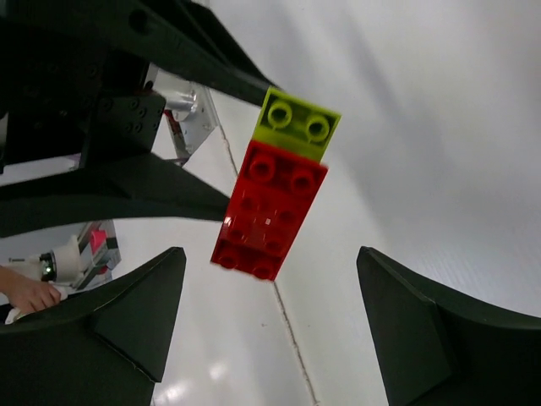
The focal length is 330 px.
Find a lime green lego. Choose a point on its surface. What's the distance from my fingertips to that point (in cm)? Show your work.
Where the fingertips would meet: at (270, 255), depth ≈ 14.9 cm
Lime green lego: at (292, 124), depth ≈ 13.5 cm
Forward = object depth − fingertip depth = 13.5 − 14.9 = -1.4 cm
Right of the fingertips ≈ 0.9 cm
Down from the fingertips ≈ -5.5 cm
Straight-line distance = √(forward² + right² + down²) = √((-1.4)² + 0.9² + (-5.5)²) = 5.7 cm
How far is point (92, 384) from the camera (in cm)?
7.3
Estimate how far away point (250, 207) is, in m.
0.134
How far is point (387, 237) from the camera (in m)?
0.311
